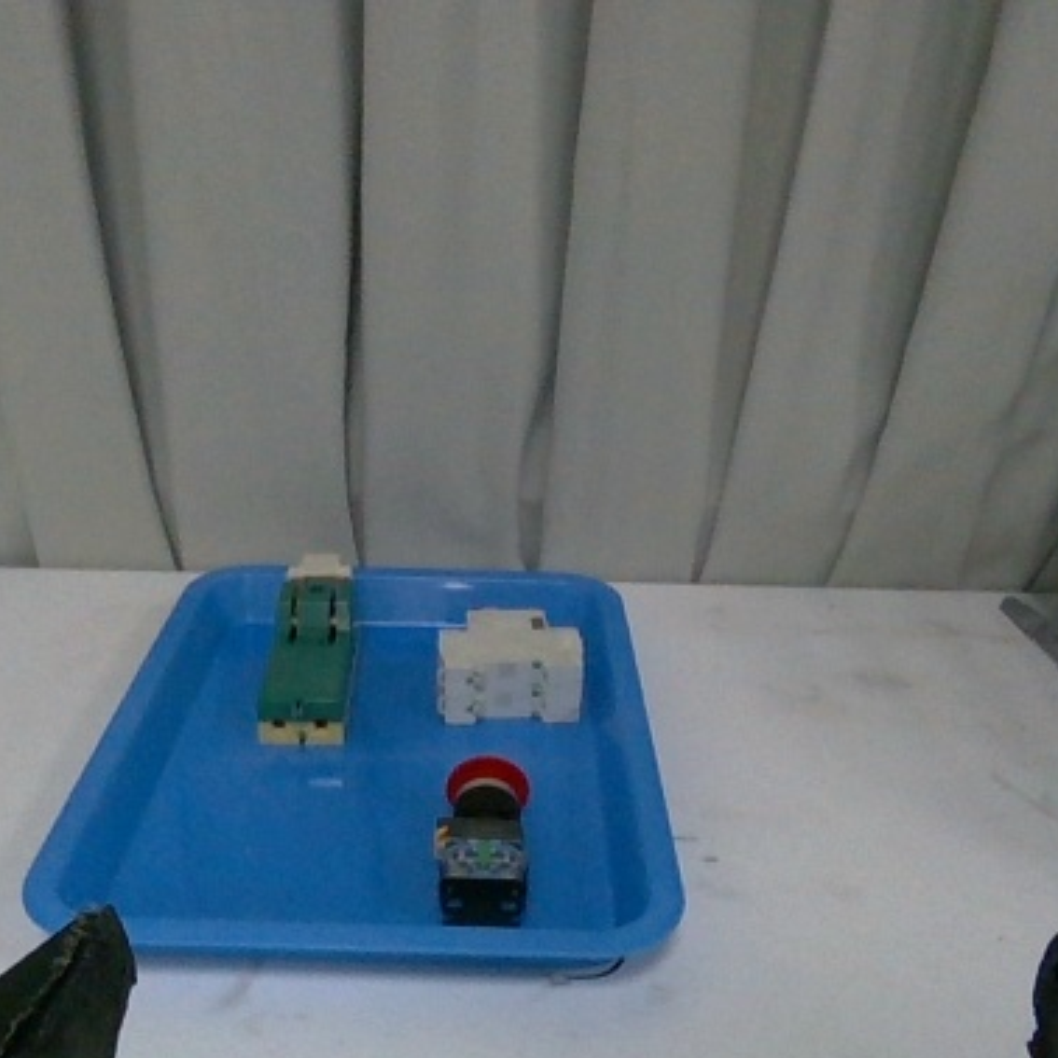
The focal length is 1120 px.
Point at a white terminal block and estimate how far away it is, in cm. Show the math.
Location: (508, 675)
Endpoints: (438, 666), (583, 666)
Size in the image = 583 − 438 = 145 px
Actual size ≈ 7.5 cm
Depth = focal length × actual size ÷ size in the image = 1120 × 7.5 ÷ 145 = 57.9 cm
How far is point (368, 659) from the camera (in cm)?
64.8
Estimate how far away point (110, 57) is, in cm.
56.2
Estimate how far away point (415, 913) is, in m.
0.470
